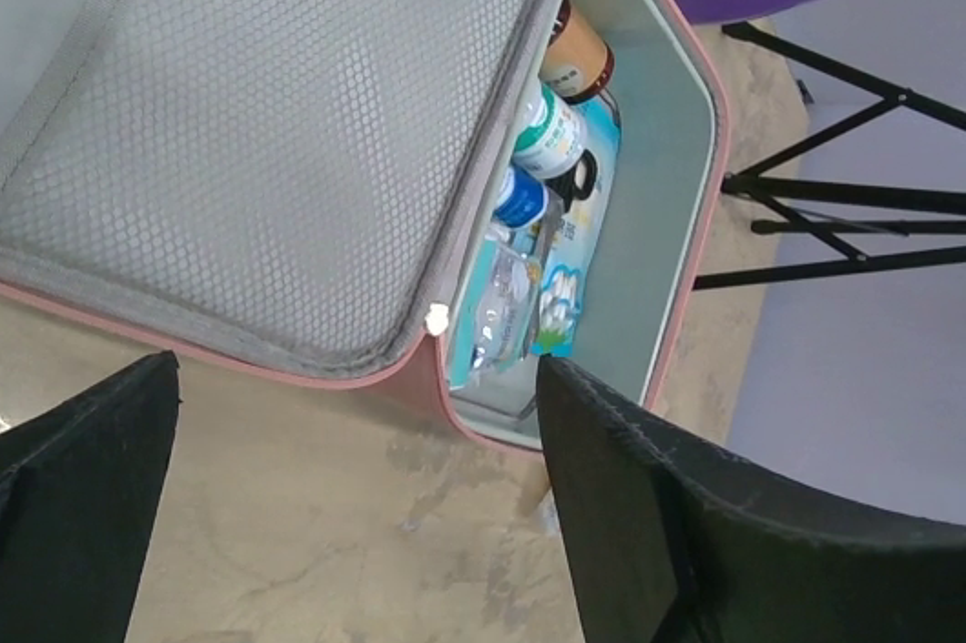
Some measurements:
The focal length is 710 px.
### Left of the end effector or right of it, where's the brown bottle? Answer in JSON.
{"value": "right"}

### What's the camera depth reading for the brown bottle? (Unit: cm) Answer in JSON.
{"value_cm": 39.8}

